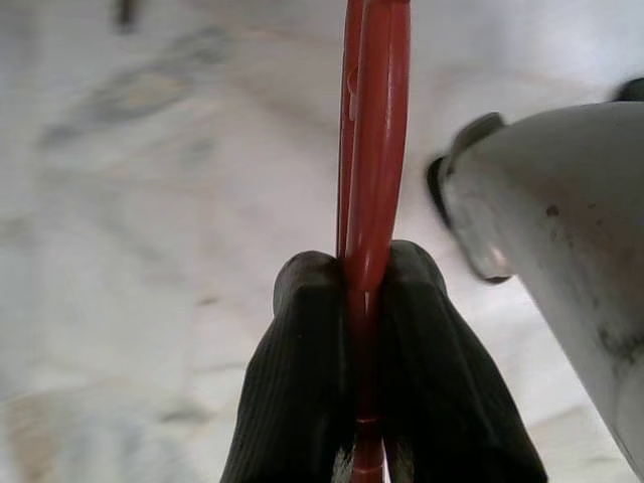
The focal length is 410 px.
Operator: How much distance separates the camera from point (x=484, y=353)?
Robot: 2.5 in
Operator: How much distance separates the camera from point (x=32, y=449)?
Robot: 33.6 in
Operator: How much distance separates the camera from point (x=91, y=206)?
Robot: 30.1 in
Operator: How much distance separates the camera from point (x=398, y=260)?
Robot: 3.0 in
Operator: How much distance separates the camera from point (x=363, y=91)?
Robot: 2.6 in
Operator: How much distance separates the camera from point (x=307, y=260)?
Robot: 3.2 in
